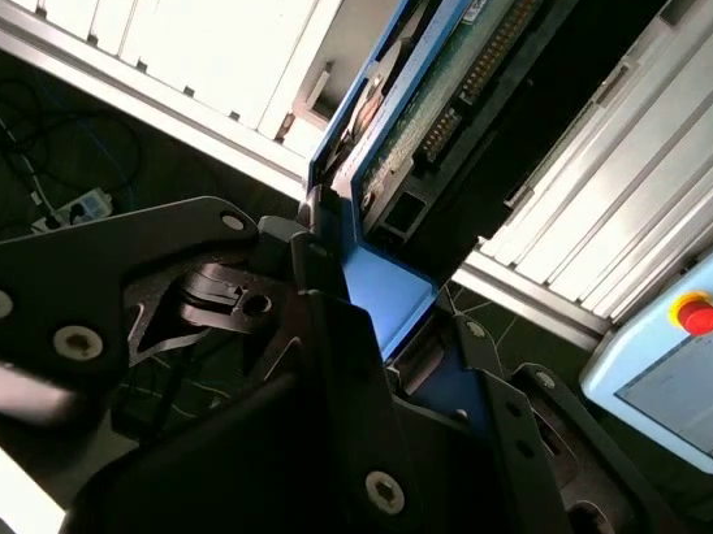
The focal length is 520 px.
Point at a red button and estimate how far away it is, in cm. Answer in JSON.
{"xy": [699, 313], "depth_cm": 42.9}
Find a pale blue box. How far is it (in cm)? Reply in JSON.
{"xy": [678, 389], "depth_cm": 49.4}
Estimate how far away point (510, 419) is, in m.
0.095
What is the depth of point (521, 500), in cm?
7.8
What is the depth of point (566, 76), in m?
0.104
